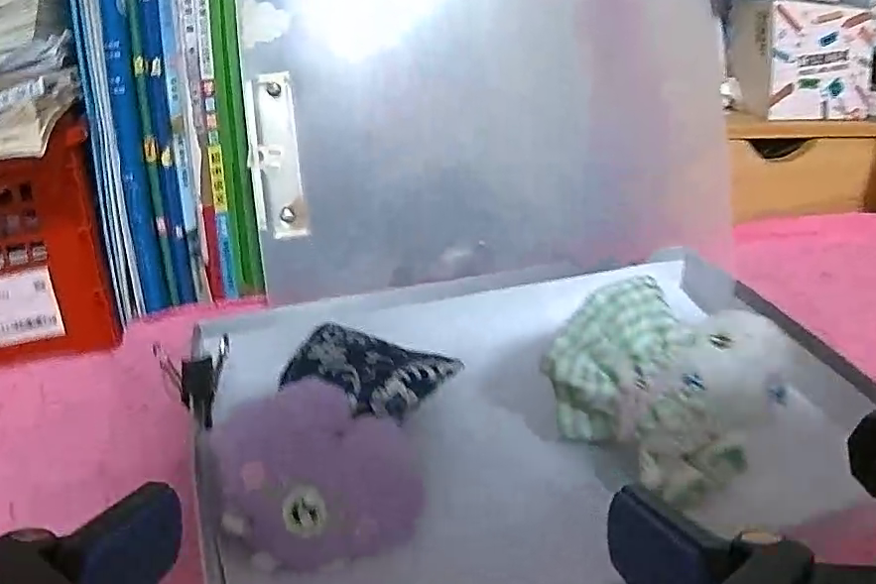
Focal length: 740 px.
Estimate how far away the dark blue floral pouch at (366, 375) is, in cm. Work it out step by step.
Actual span ≈ 6.6 cm
Edges: (294, 354), (430, 395)
Span in the image = √((430 − 294)² + (395 − 354)²) = 142 px
Distance = focal length × actual span ÷ span in the image = 740 × 6.6 ÷ 142 = 34.4 cm
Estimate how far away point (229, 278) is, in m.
0.460
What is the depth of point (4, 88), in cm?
32.5
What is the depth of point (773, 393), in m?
0.303
